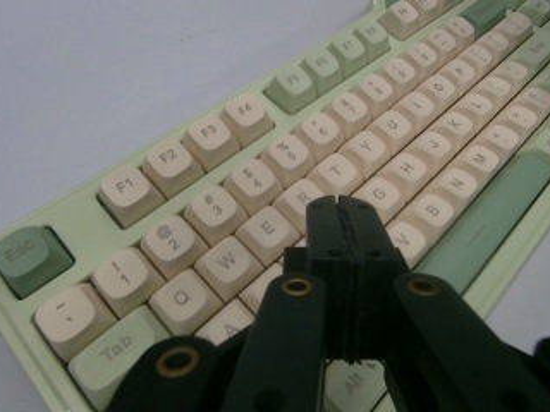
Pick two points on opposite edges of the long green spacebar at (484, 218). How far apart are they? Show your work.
True span ≈ 1.7 cm
Endpoints: (470, 207), (506, 236)
Apparent span = √((506 - 470)² + (236 - 207)²) = 46 px
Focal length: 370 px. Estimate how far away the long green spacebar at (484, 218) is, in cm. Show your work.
Distance from the camera = focal length × true span / apparent span = 370 × 1.7 / 46 = 13.7 cm
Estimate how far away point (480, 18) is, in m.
0.211
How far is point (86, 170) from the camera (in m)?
0.183
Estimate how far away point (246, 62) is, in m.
0.232
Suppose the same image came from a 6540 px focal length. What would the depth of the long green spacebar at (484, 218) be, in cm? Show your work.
Distance from the camera = focal length × true span / apparent span = 6540 × 1.7 / 46 = 241.7 cm
